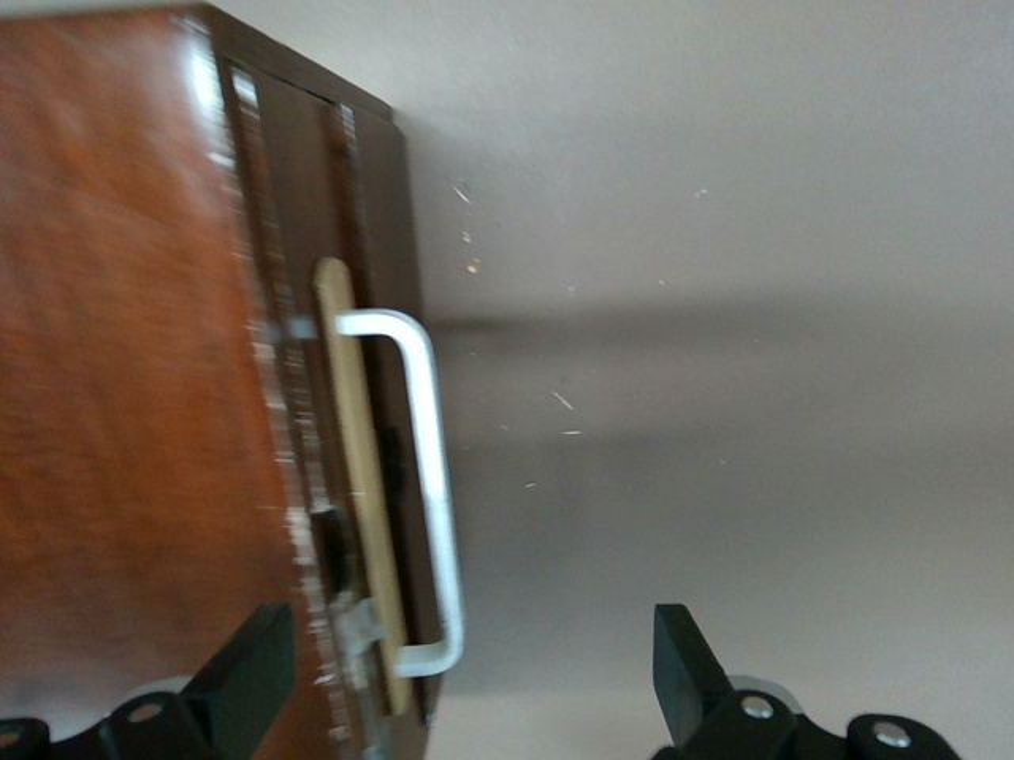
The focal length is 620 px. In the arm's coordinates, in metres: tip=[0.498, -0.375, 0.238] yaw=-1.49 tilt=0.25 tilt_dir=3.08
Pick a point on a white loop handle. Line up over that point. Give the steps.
White loop handle: pixel (431, 491)
Going straight down, the gripper lands at: (508, 359)
Offset right in the image ≈ -0.025 m
Offset up in the image ≈ -0.006 m
Image right, in the arm's axes = (cos(yaw), sin(yaw)) = (cos(-1.49), sin(-1.49)) = (0.081, -0.997)
Image up, in the arm's axes = (-sin(yaw), cos(yaw)) = (0.997, 0.081)
Move = offset right × image right + offset up × image up = -0.025 × (0.081, -0.997) + (-0.006) × (0.997, 0.081) = (-0.008, 0.024) m
New position = tip + move = (0.498, -0.375) + (-0.008, 0.024) = (0.490, -0.351) m
Distance to move = √((-0.008)² + 0.024²) = 0.025 m
Lined up before the move (within 0.02 m)? 0.025 ≥ 0.02, so no
